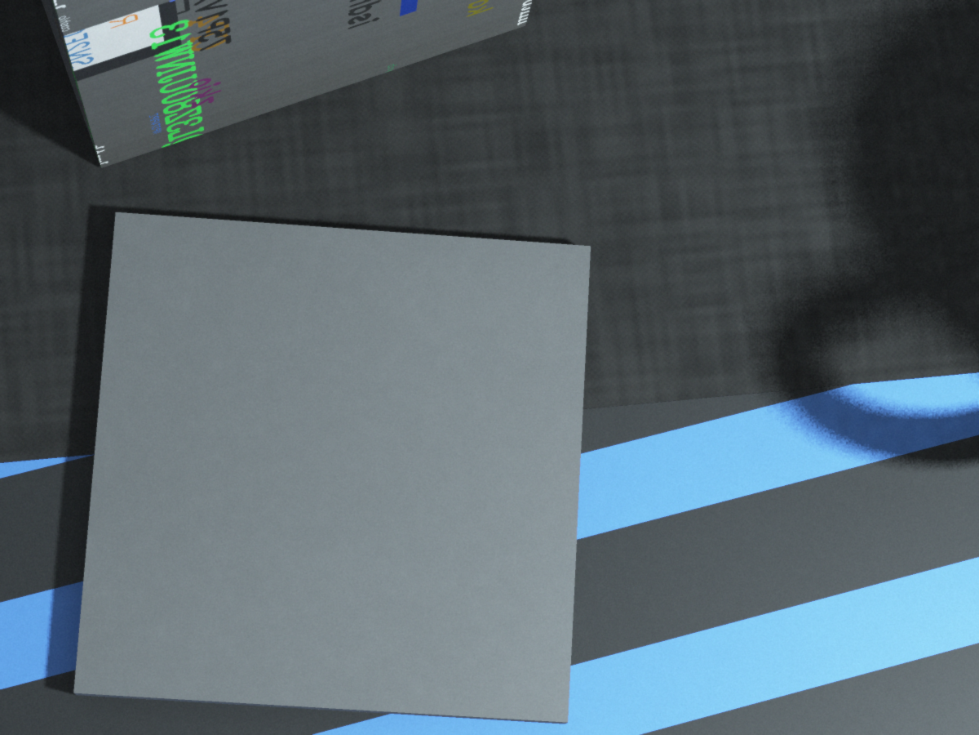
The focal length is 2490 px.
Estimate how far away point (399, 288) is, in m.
0.511
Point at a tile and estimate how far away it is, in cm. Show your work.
Pixel: (336, 470)
Opposite edges: (95, 453), (578, 483)
Span in the image = √((578 − 95)² + (483 − 453)²) = 484 px
Real span ≈ 9.8 cm
Depth = focal length × real span / span in the image = 2490 × 9.8 / 484 = 50.4 cm
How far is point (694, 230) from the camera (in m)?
0.524
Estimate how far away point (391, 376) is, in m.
0.507
